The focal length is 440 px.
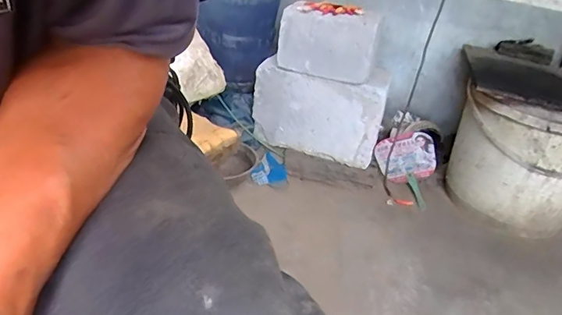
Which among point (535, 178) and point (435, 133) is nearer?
point (535, 178)

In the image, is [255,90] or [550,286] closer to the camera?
[550,286]

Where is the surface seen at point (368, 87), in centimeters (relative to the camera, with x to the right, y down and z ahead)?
(21.1, -16.8, 106.1)

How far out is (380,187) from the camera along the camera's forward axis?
115.7cm

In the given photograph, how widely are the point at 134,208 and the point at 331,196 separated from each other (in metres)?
0.924

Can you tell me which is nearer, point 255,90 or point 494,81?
point 494,81

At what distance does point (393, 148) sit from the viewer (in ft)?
4.098

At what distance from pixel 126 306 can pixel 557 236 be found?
1055 mm

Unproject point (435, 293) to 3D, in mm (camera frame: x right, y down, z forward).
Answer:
(299, 263, 854)

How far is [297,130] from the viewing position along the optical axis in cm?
121.3

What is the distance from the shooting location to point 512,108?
2.846 feet

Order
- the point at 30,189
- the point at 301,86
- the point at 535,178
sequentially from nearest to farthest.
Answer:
the point at 30,189 → the point at 535,178 → the point at 301,86

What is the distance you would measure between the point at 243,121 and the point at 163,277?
3.529 feet

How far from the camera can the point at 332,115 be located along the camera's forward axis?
1158mm

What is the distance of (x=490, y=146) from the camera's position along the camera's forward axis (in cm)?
95.2

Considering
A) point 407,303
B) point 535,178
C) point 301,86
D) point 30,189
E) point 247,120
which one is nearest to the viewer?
point 30,189

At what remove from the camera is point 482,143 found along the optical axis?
958 mm

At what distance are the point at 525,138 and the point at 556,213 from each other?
20.4cm

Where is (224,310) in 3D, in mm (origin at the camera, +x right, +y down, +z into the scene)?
(-20, 54, 157)

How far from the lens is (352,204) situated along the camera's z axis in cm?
108.7

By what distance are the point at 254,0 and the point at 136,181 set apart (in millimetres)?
876

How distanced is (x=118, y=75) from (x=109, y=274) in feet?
0.390

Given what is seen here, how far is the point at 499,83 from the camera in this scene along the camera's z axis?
912 mm
